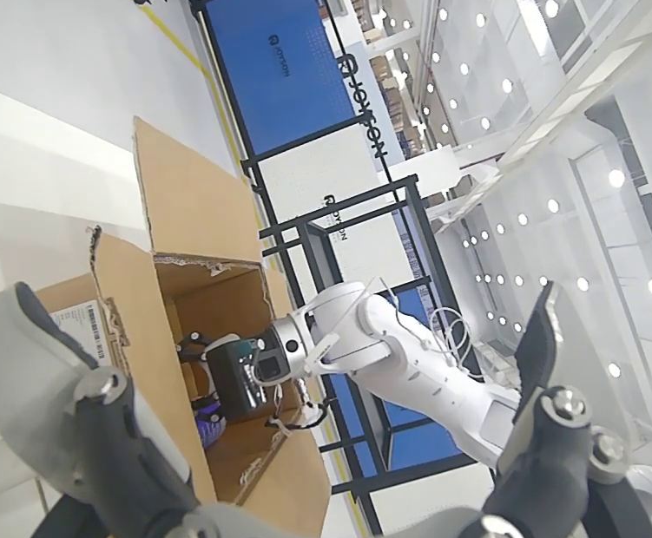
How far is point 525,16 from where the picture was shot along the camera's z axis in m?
4.402

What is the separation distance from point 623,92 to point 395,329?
5418 millimetres

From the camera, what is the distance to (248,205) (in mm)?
633

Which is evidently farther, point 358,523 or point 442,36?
point 442,36

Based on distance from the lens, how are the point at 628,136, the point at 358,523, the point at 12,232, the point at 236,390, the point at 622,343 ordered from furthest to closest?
the point at 622,343 → the point at 628,136 → the point at 358,523 → the point at 12,232 → the point at 236,390

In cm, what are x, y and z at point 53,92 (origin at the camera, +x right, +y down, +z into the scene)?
(-102.7, -66.5, 155.2)

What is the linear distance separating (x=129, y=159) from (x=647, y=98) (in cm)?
531.7

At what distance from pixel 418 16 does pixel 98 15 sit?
15.073 ft

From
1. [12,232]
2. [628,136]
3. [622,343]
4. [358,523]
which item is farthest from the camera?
[622,343]

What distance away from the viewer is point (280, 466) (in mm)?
472

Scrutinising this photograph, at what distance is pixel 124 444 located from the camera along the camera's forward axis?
0.077m

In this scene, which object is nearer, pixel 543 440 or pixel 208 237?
pixel 543 440

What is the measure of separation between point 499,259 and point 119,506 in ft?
21.875

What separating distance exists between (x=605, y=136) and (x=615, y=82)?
1.905 ft

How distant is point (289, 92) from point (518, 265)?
442.4cm

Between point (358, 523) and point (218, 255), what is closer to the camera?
point (218, 255)

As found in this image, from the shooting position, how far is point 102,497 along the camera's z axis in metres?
0.072

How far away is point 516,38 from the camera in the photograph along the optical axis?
459.9cm

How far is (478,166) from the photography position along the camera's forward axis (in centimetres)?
566.1

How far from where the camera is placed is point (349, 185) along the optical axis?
3.383 meters

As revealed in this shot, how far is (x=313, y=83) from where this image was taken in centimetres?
341.1

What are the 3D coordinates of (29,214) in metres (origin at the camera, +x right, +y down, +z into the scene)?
(-0.315, -0.058, 0.441)

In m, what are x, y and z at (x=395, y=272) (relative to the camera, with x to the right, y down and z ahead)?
(0.567, 0.032, 3.386)
